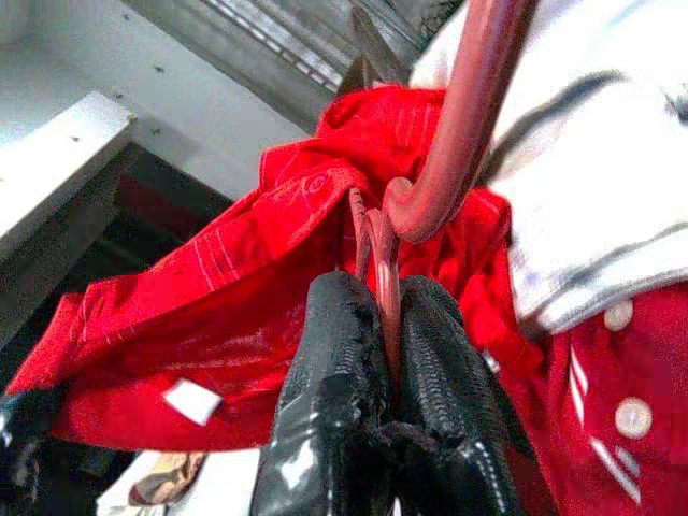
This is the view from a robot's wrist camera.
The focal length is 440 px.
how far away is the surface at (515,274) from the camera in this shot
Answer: roughly 22.8 cm
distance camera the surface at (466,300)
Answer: roughly 24.1 cm
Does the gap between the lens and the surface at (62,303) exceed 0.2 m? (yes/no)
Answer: yes
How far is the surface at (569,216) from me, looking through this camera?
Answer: roughly 20.6 cm
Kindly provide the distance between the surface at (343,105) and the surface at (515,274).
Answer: roughly 18.8 cm
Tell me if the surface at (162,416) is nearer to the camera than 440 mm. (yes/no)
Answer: yes
